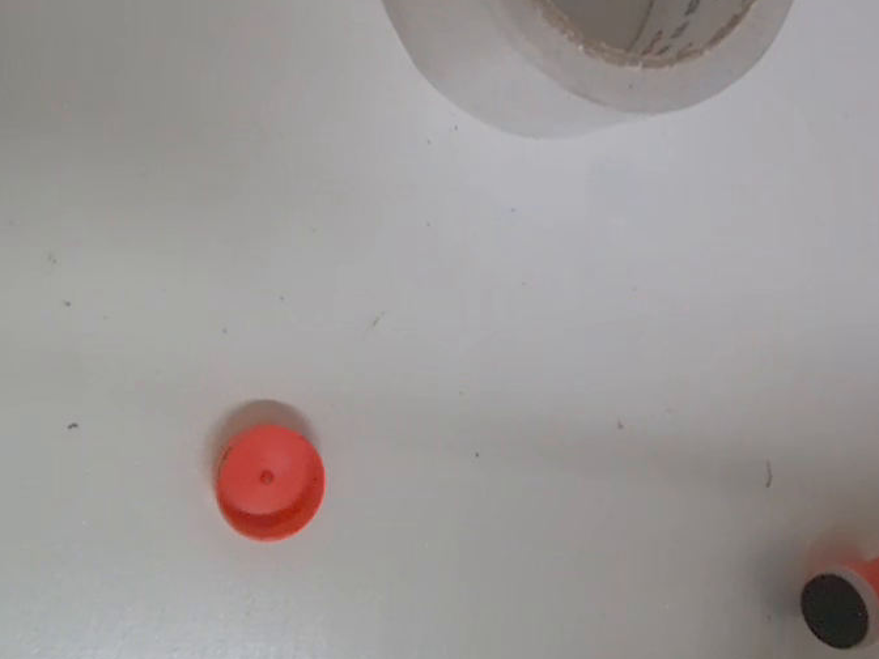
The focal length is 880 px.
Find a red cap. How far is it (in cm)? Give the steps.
Location: (271, 477)
Opposite edges: (270, 424), (270, 540)
Span in pixels = 540 − 424 = 116 px
Real span ≈ 2.7 cm
Distance = focal length × real span / span in pixels = 880 × 2.7 / 116 = 20.5 cm
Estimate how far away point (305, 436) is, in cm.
22.0
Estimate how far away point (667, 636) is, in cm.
27.5
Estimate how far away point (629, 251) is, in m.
0.252
